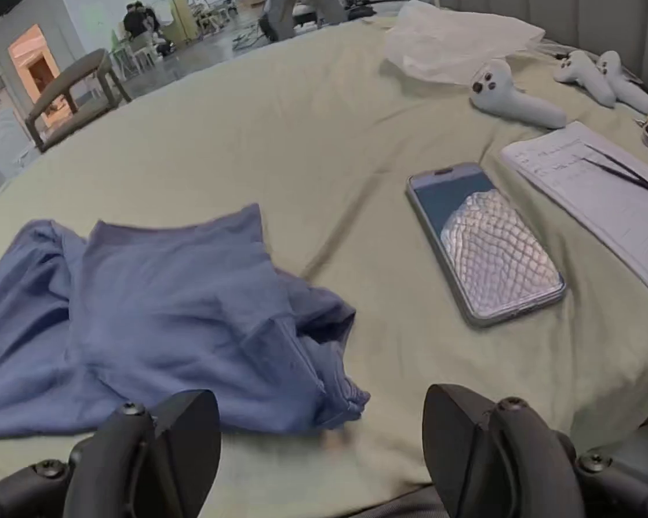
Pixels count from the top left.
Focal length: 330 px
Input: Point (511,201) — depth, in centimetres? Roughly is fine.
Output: 24 centimetres
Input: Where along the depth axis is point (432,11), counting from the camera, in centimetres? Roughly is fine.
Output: 46 centimetres
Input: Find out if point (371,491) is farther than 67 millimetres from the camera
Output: yes
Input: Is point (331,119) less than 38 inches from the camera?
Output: yes
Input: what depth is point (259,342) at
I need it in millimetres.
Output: 176 millimetres
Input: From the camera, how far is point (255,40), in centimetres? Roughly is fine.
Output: 378 centimetres
